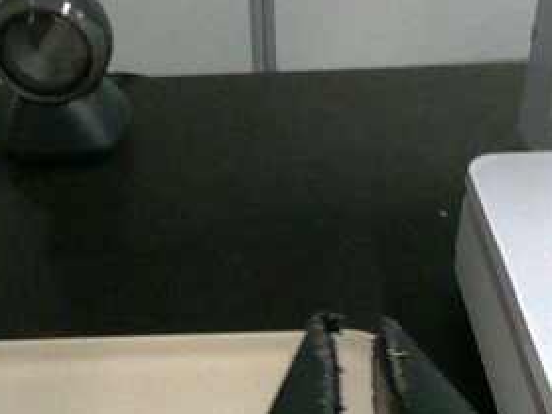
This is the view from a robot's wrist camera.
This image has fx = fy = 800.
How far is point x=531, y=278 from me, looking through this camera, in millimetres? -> It's about 361 millimetres away.
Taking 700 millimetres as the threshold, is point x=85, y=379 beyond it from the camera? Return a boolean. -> False
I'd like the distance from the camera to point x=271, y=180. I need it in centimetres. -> I'd estimate 59.2 centimetres.
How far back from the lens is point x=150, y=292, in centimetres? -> Close to 49.9 centimetres.
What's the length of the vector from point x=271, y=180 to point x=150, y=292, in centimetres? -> Straight line: 14.0 centimetres.
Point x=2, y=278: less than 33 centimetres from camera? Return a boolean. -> False
